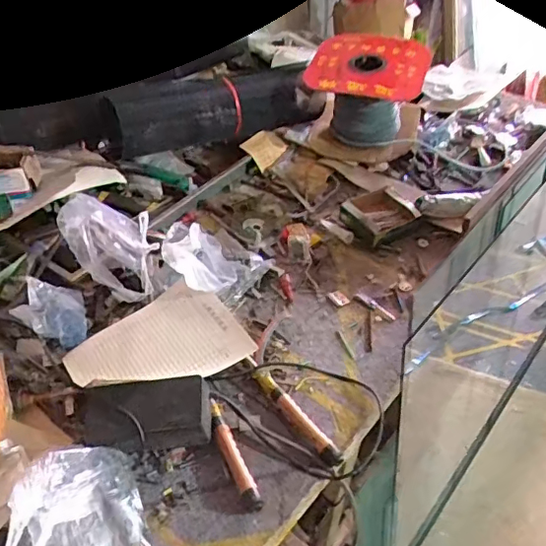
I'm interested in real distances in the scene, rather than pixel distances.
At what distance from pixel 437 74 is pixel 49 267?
119.1 cm

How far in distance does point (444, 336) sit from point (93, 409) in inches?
66.45

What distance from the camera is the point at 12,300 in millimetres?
944

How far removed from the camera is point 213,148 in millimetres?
1339

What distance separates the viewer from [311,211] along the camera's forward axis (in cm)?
118.1

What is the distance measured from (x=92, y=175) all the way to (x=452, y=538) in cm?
121.7

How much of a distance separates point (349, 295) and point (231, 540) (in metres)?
0.491

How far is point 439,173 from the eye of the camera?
1.303 m

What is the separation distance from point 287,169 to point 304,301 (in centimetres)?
38.7

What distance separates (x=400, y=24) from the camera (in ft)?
6.245

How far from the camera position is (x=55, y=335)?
0.868 meters

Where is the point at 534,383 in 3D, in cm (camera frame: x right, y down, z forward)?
(92.6, 39.3, 194.5)

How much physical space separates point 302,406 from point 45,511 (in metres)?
0.385

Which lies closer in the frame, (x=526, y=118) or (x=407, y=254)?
(x=407, y=254)

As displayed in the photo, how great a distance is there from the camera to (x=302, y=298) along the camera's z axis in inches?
40.35

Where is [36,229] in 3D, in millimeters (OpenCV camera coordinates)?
(-458, -85, 1067)

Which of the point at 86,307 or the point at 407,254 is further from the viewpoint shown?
the point at 407,254

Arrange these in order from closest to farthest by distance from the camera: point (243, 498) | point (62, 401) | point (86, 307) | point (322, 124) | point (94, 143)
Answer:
point (243, 498) < point (62, 401) < point (86, 307) < point (94, 143) < point (322, 124)

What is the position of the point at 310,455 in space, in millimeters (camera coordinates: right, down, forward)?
(53, 257, 773)

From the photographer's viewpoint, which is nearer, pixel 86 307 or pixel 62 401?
pixel 62 401

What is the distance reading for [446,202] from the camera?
45.24 inches

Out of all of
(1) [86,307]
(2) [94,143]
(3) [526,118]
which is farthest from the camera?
(3) [526,118]

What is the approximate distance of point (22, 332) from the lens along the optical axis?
3.001 feet
